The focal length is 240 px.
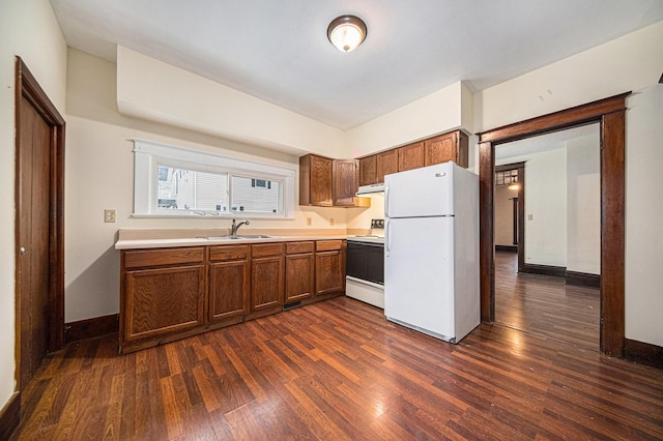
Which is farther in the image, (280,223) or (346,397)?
(280,223)

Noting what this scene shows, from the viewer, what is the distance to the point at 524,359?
1960mm

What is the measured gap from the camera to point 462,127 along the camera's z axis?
2.66 metres

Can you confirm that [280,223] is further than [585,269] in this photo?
No

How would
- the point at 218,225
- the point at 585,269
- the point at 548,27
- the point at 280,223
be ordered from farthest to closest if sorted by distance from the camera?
the point at 585,269
the point at 280,223
the point at 218,225
the point at 548,27

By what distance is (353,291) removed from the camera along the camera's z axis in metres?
3.46

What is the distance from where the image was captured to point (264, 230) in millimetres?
3379

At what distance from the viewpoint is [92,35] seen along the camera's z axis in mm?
2062

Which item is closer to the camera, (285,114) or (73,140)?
(73,140)

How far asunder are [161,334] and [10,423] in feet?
2.99

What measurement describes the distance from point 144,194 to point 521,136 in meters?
3.94

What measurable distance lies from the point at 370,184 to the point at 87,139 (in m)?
3.17

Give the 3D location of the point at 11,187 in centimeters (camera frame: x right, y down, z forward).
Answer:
(-171, -17, 131)

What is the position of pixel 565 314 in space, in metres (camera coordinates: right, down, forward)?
(2.77, 1.11, 2.90)

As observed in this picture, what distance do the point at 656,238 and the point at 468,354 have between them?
1.67 m

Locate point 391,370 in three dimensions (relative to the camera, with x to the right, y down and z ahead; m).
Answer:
(0.44, 1.12, 1.83)

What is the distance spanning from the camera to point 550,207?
5.07 meters

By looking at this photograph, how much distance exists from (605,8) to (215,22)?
2.85 m

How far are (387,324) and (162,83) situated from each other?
10.9ft

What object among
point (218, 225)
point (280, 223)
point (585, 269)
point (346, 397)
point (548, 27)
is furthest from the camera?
point (585, 269)

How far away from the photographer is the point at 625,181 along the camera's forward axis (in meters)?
1.98

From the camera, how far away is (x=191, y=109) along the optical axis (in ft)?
8.28

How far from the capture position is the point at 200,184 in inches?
116
